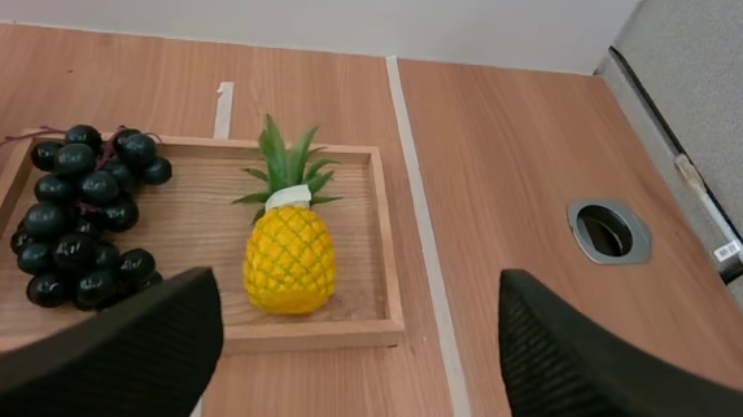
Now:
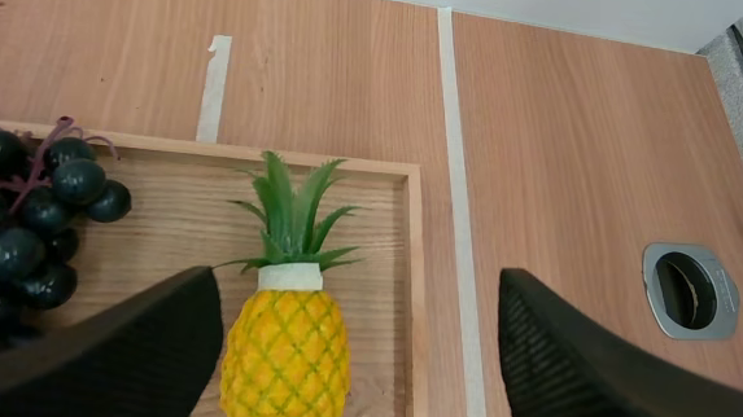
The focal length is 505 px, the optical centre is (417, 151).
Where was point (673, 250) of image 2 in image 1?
[591, 204]
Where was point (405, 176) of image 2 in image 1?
[368, 155]
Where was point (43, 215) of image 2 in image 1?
[115, 172]
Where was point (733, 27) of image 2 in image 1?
[612, 49]
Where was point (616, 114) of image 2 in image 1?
[533, 116]
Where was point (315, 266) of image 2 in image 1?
[305, 186]
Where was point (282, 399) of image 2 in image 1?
[287, 263]
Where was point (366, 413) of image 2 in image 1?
[354, 313]
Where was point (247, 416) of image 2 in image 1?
[264, 278]
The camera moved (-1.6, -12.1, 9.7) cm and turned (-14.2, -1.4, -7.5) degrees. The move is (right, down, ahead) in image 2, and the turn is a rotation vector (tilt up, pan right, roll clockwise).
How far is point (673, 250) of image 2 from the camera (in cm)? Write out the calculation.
In image 1: (591, 204)
Lens distortion: small
Corrected for the turn = (591, 204) rotated by (14.2, 1.4, 7.5) degrees = (605, 102)
Parallax in y = 102 − 250 = -148 px
Pixels from centre = 102 − 151 = -49 px
Depth = (focal length × move down − pixels from centre × move ahead) / parallax = (505 × (-12.1) − (-49) × 9.7) / (-148) = (-6110.5 − (-475.3)) / (-148) = -5635.2 / (-148) = 38.1 cm
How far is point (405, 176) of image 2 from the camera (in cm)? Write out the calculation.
In image 1: (368, 155)
Lens distortion: small
Corrected for the turn = (368, 155) rotated by (14.2, 1.4, 7.5) degrees = (387, 22)
Parallax in y = 22 − 176 = -154 px
Pixels from centre = 22 − 151 = -129 px
Depth = (focal length × move down − pixels from centre × move ahead) / parallax = (505 × (-12.1) − (-129) × 9.7) / (-154) = (-6110.5 − (-1251.3)) / (-154) = -4859.2 / (-154) = 31.6 cm
